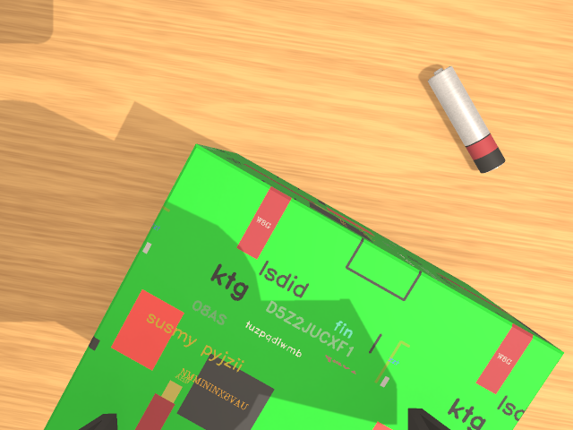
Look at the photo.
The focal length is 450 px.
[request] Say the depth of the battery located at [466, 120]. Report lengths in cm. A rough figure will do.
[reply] 18 centimeters
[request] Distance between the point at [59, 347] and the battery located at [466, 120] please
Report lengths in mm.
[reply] 201 millimeters
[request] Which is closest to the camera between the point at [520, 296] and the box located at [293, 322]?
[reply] The box located at [293, 322]
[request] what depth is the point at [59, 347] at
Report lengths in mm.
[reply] 205 millimeters
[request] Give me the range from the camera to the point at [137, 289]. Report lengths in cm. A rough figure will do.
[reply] 12 centimeters
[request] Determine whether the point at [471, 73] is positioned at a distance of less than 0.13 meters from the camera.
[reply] Nope
